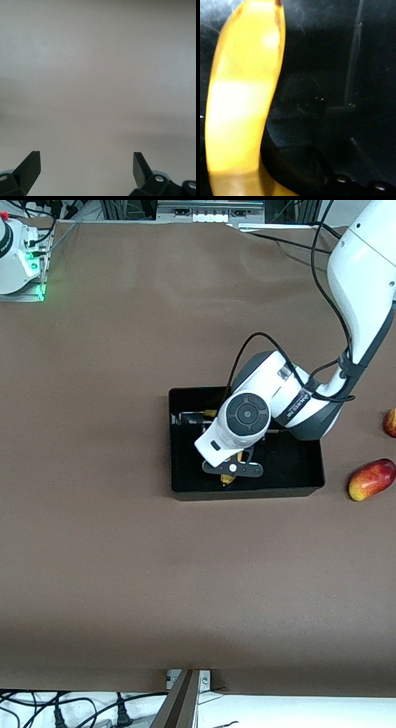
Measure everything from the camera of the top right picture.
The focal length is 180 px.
Input: Distance from the end of the fingers to the banana near x=242, y=104, please.
1) 0.06 m
2) 0.08 m
Output: 2)
